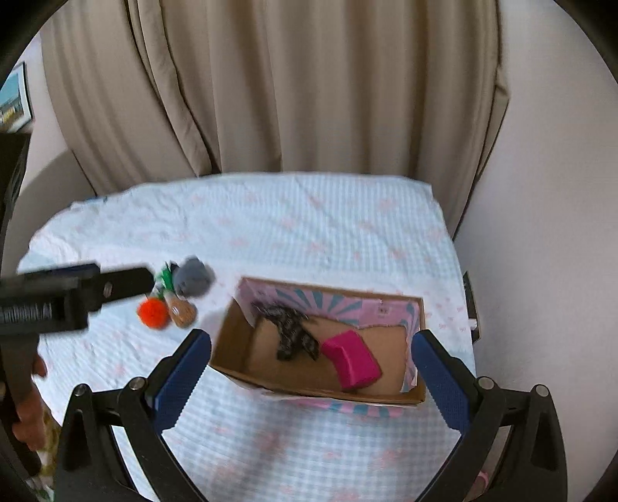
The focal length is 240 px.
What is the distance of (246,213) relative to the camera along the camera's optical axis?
669mm

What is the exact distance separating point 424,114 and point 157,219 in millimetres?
997

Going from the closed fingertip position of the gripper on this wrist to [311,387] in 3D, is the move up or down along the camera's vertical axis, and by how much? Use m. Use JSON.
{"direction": "down", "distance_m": 0.175}

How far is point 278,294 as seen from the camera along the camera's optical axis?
0.413 metres

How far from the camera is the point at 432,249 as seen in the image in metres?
0.533

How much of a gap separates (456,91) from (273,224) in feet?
2.298

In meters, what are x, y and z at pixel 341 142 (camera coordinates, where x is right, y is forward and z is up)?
(0.101, 0.722, 0.405)

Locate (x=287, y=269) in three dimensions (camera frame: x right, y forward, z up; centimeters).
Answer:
(-5.3, 53.5, -1.4)

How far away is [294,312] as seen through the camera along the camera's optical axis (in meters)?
0.414

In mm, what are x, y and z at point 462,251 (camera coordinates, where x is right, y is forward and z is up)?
(557, 748, 44)

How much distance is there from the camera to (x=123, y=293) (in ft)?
0.305

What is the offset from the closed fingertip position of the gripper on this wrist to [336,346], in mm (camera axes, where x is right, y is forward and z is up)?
(39, 227, -94)

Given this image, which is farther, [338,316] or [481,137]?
[481,137]

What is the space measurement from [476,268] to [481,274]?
0.151ft

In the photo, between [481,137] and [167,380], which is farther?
[481,137]

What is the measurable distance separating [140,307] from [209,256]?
0.231 meters

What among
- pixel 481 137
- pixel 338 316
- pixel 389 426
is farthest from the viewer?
pixel 481 137

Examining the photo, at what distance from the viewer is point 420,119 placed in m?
0.620

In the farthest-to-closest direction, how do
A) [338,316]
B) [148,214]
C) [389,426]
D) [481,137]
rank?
[148,214] → [481,137] → [338,316] → [389,426]

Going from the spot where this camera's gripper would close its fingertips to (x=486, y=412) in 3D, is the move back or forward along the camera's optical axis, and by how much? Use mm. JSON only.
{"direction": "back", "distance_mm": 83}

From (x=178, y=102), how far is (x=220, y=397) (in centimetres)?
93.4

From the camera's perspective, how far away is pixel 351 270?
1.699 ft

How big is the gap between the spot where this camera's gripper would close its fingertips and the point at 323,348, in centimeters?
27.1

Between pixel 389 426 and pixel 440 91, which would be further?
pixel 440 91

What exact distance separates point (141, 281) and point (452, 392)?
0.514 ft

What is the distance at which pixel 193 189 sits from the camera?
30.04 inches

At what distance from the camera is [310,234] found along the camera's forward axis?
0.596 metres
